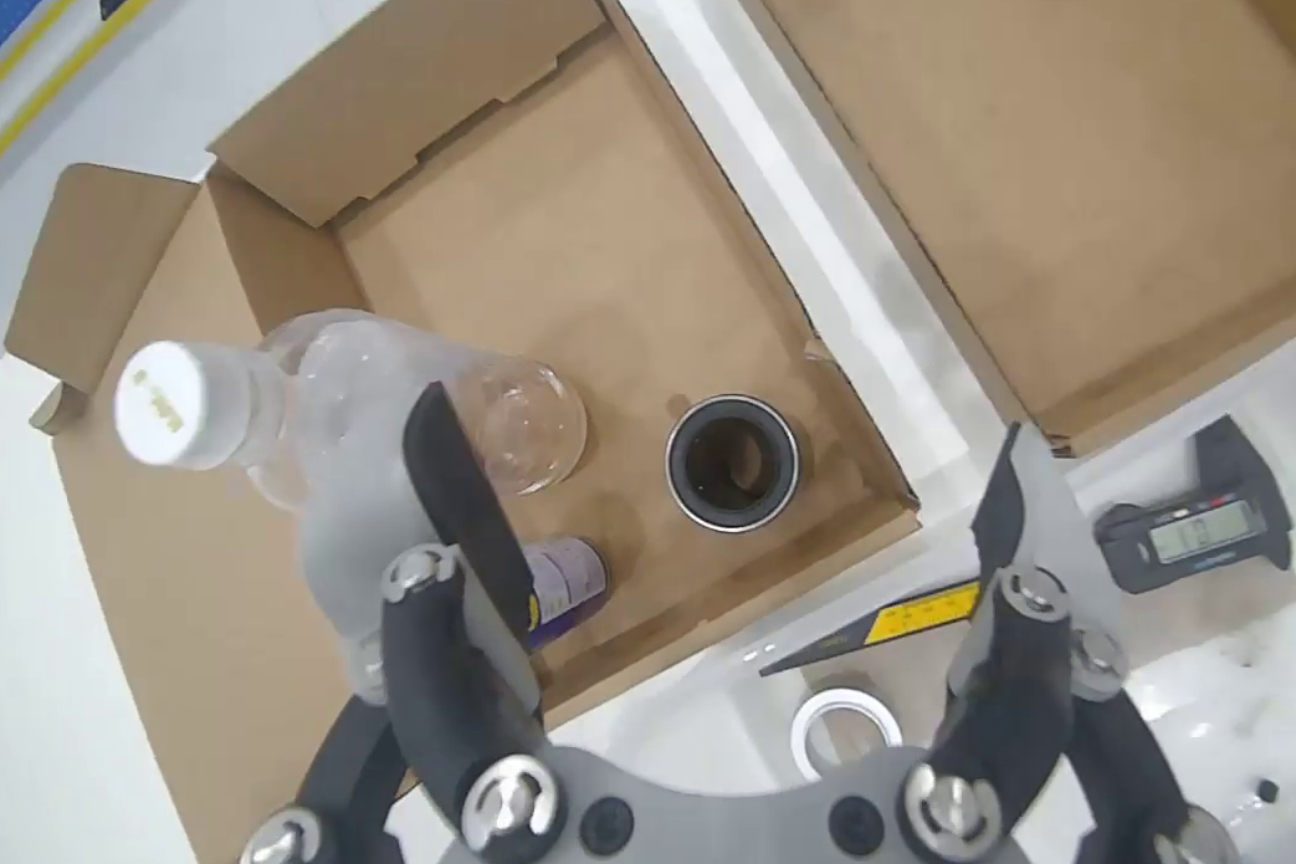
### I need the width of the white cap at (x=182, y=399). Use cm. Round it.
Somewhere near 3 cm.

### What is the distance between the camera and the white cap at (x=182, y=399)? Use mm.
130 mm from the camera.

